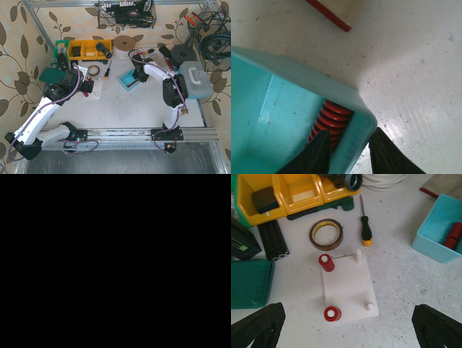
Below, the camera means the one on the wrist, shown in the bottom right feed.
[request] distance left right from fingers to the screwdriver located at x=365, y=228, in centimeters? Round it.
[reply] 4 cm right
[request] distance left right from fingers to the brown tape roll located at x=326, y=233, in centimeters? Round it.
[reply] 7 cm left
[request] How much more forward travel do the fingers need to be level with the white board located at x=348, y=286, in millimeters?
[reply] 219 mm
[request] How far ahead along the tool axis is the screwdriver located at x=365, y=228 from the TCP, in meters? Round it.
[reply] 0.33 m
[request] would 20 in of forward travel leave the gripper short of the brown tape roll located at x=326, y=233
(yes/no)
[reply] no
